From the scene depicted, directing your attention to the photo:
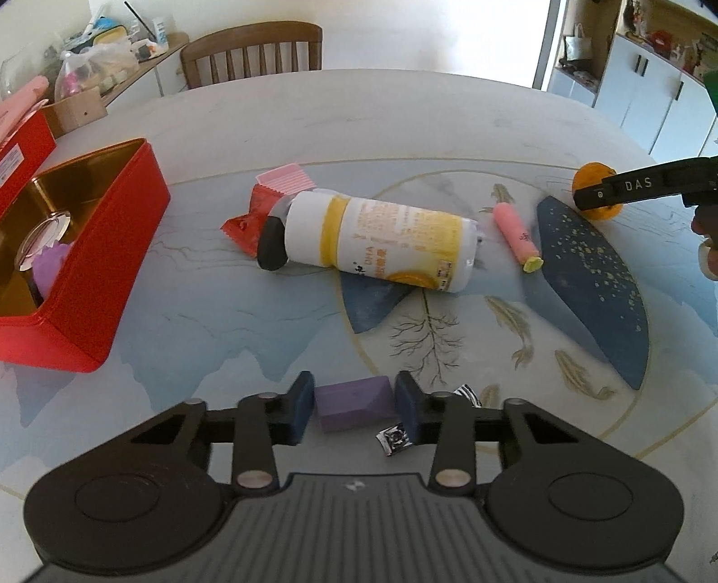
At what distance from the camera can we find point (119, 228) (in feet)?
0.618

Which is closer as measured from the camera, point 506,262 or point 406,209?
point 406,209

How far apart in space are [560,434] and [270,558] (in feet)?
0.239

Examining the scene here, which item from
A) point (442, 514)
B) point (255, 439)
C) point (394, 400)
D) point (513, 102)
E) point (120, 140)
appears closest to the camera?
point (442, 514)

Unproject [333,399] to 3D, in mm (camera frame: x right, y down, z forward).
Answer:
(-11, 47, 144)

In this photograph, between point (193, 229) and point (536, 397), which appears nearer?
point (536, 397)

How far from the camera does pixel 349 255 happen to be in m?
0.185

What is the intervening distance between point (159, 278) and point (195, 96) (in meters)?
0.388

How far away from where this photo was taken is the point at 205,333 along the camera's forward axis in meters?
0.185

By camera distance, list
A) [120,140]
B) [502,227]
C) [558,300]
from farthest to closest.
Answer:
1. [120,140]
2. [502,227]
3. [558,300]

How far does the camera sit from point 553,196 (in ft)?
0.909

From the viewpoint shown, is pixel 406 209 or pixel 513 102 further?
pixel 513 102

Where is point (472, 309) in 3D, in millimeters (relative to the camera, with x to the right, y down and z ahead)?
(69, 11, 198)

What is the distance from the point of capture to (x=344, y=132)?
0.327 m

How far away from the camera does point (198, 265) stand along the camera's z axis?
217 mm

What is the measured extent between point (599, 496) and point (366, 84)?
50.9 cm

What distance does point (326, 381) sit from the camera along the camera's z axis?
17.0 cm

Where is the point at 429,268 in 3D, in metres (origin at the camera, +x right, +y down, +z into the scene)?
(0.038, -0.012, 0.179)

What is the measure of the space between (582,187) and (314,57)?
935mm

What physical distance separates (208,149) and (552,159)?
382 millimetres

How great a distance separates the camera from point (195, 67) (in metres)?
0.804

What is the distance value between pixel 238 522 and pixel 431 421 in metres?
0.069

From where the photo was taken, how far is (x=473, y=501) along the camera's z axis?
2.03 inches
